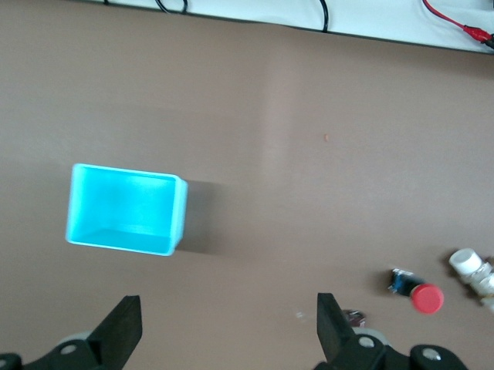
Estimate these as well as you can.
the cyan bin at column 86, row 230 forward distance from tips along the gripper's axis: 27 cm
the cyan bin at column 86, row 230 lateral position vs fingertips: left 23 cm
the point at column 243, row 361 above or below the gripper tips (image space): below
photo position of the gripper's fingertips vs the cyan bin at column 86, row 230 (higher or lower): lower
